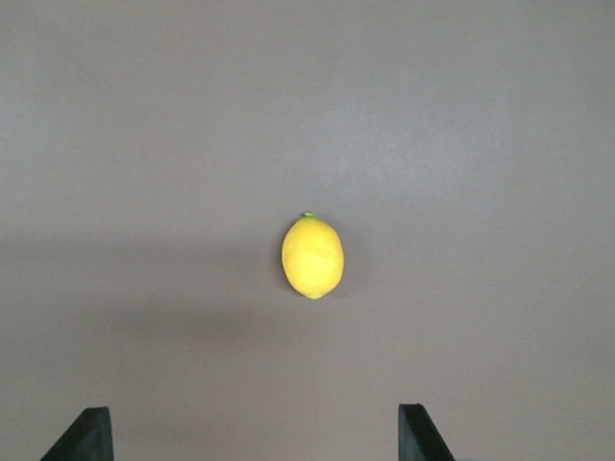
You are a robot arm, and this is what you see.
Query: my fingertips and the lemon seen at (312, 244): how far apart?
A: 64 centimeters
B: 35 centimeters
Result: B
